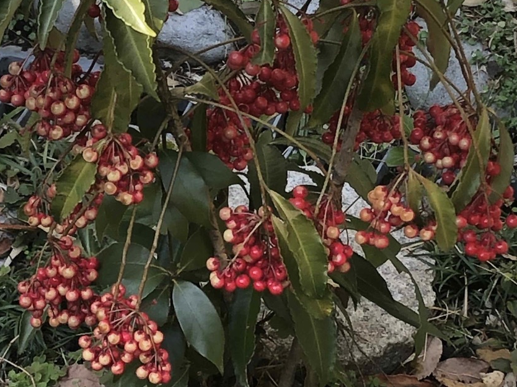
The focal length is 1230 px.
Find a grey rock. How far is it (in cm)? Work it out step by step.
Location: (367, 317)
Endpoints: (302, 173), (405, 358)
Span in the image = √((405 − 302)² + (358 − 173)²) = 212 px
True span ≈ 28.0 cm
Depth = focal length × true span ÷ span in the image = 1230 × 28.0 ÷ 212 = 162.5 cm
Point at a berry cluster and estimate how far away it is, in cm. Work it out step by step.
Location: (50, 92)
Endpoints: (10, 67), (88, 115)
Span in the image = √((88 − 10)² + (115 − 67)²) = 92 px
True span ≈ 8.4 cm
Depth = focal length × true span ÷ span in the image = 1230 × 8.4 ÷ 92 = 112.3 cm
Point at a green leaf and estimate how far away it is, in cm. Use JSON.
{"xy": [391, 17], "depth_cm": 105.4}
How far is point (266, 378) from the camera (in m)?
1.54
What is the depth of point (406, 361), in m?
1.65
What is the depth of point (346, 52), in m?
1.14
